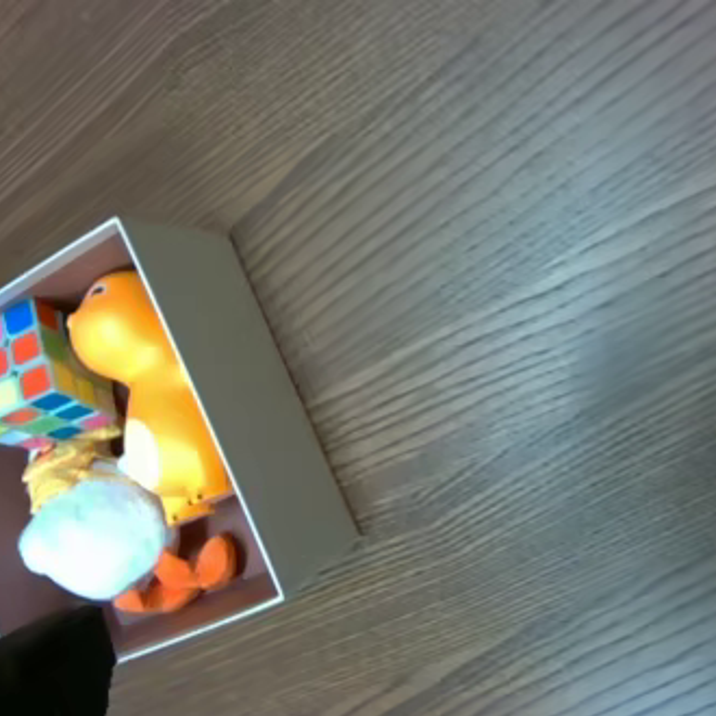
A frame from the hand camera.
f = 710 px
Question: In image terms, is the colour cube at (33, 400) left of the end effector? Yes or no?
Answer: yes

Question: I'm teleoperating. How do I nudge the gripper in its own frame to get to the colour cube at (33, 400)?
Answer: left: 8.2 inches, down: 3.3 inches, forward: 10.0 inches

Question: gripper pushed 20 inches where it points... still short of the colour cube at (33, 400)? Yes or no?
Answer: no

